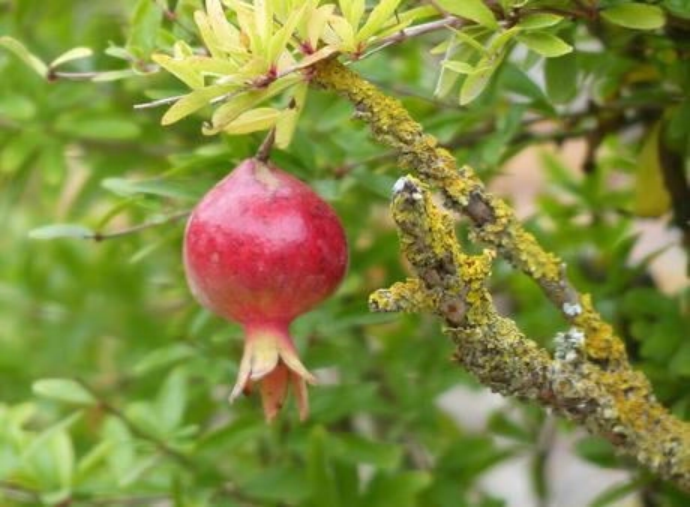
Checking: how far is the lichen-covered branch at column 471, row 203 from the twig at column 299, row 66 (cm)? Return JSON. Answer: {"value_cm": 8}
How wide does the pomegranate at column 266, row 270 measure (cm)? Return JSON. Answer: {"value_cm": 6}
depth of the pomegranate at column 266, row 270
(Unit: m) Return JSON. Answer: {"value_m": 0.72}
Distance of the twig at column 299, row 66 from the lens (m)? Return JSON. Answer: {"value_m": 0.70}
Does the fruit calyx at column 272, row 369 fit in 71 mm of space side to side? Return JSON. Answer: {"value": true}
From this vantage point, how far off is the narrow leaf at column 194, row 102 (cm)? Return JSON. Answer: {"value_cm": 71}
